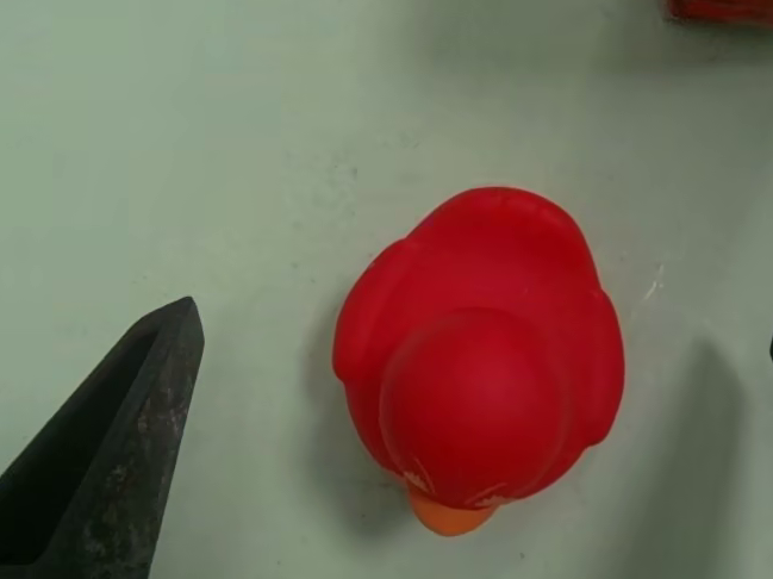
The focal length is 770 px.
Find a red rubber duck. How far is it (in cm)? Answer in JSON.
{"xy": [478, 342], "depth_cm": 9.9}
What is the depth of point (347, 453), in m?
0.135
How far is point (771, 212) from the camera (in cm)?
14.0
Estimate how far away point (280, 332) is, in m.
0.138
